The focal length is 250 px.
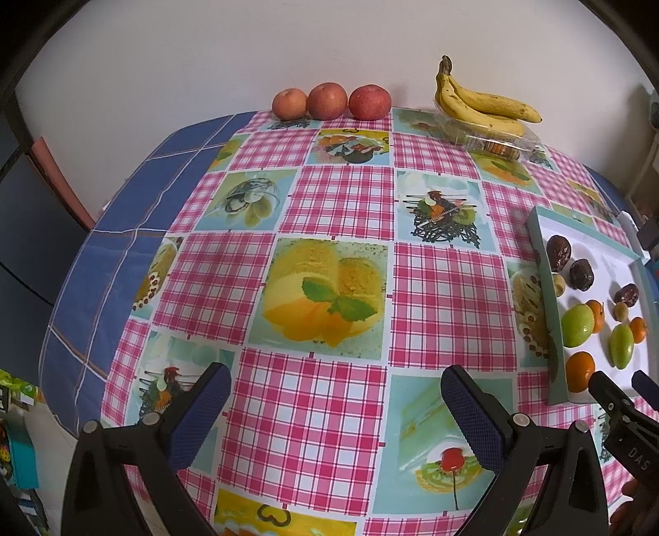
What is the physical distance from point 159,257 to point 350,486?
0.324 m

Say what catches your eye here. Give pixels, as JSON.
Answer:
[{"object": "orange", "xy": [579, 371]}, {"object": "tray", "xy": [551, 313]}]

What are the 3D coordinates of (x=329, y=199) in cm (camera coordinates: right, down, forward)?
(-0.5, -10.5, 28.3)

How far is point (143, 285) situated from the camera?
0.248m

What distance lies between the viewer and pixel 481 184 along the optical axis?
27.8cm

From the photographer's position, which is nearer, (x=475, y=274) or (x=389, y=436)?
(x=389, y=436)

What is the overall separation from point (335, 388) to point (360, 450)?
0.053 metres

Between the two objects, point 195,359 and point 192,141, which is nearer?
point 195,359

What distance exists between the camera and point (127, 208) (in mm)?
340

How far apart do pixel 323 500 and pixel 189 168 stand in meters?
0.505

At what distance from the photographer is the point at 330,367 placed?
19.3cm

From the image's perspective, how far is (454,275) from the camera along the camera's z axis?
0.734 ft

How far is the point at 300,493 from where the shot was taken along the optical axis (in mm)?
144

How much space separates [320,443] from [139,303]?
25.4 centimetres

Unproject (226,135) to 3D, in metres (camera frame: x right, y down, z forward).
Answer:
(-0.220, -0.316, 0.413)

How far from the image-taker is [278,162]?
328 mm

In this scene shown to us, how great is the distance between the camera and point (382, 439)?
0.531ft

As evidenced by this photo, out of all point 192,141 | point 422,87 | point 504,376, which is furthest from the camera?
point 192,141
